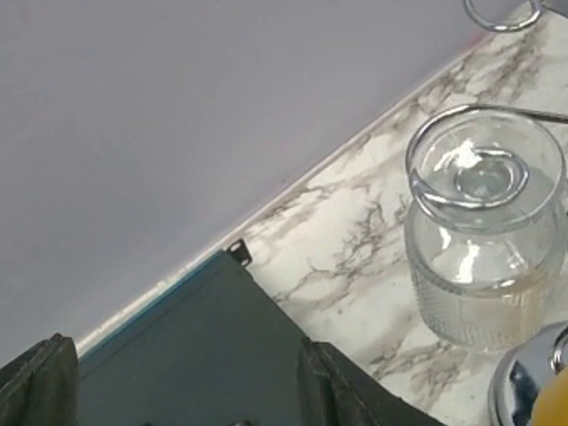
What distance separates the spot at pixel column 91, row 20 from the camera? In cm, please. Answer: 46.9
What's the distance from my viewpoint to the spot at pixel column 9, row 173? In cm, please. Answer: 49.3
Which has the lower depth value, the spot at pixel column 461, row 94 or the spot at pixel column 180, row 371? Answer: spot at pixel column 180, row 371
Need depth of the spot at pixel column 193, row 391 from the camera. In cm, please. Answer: 54.8
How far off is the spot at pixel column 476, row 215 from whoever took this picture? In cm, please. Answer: 27.1
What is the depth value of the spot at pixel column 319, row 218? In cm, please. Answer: 68.3
